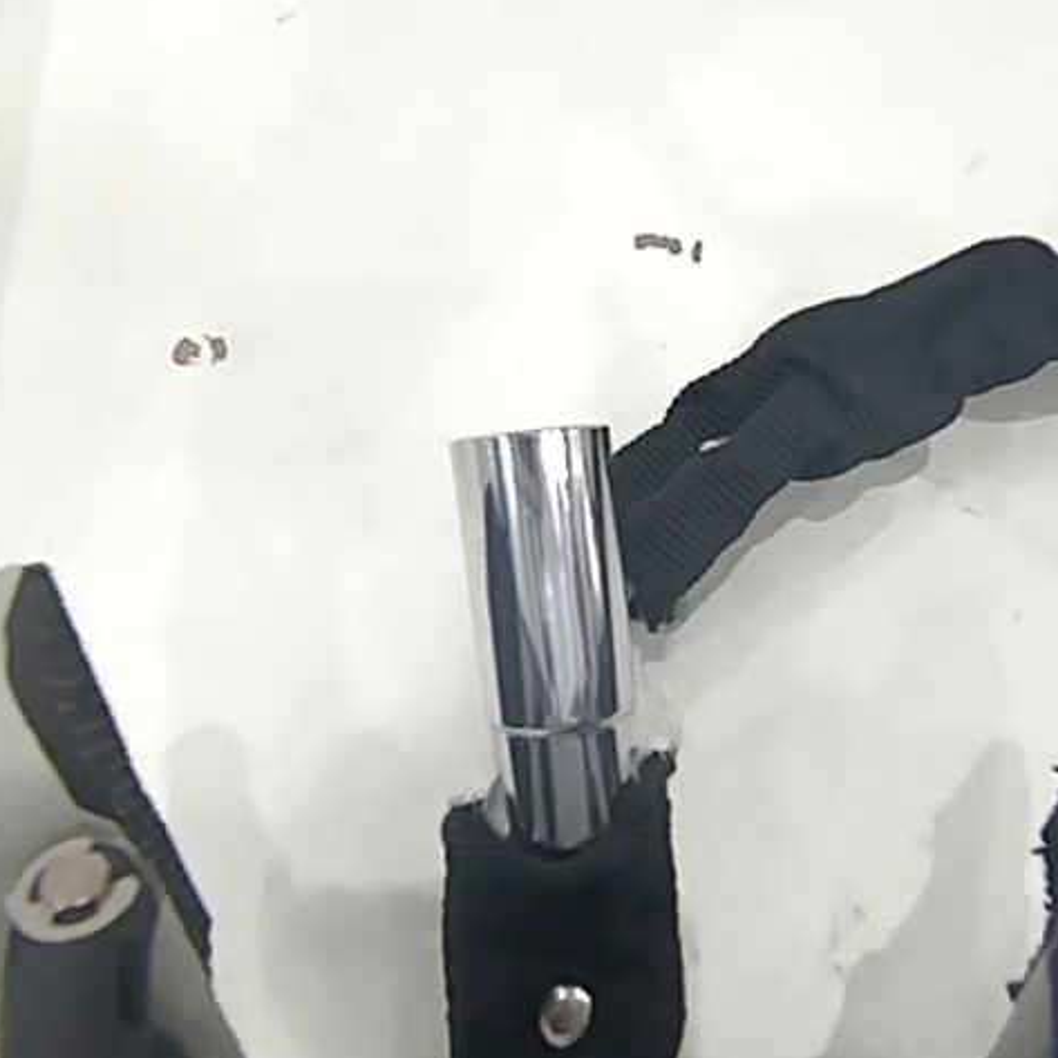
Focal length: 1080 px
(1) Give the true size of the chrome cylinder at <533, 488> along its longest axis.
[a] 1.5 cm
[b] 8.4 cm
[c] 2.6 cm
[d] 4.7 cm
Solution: [d]
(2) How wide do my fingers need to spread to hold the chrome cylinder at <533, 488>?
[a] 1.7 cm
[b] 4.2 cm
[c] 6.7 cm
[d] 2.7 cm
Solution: [a]
